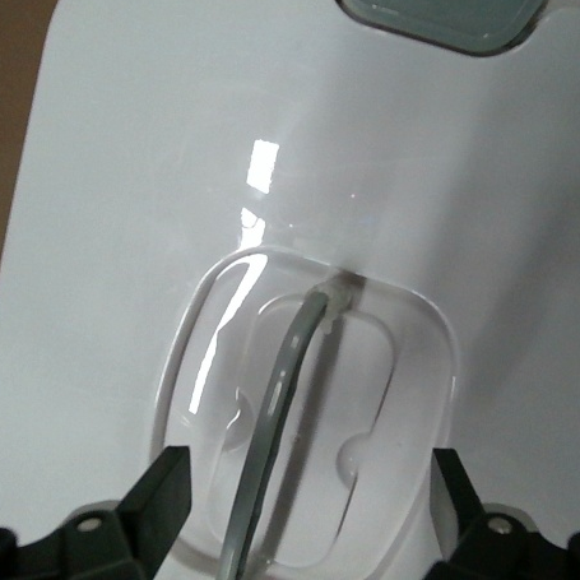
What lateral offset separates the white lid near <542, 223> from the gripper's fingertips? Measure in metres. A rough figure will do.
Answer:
For the fingers to line up with the white lid near <542, 223>, the hand should shift 0.09 m to the right.
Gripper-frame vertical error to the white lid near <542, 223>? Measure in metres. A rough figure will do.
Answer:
The up/down move of the end effector in its own frame that lines it up with the white lid near <542, 223> is 0.08 m up.
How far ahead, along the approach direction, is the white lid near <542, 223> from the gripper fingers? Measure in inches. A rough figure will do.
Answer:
The forward distance from the fingertips along the tool axis to the white lid near <542, 223> is 2 in.
